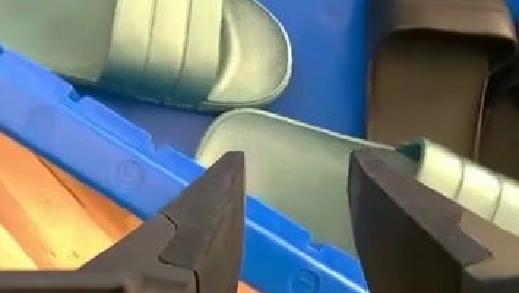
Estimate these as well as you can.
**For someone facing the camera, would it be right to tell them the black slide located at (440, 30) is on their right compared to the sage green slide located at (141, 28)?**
No.

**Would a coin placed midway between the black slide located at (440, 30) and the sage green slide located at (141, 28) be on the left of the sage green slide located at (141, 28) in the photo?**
No.

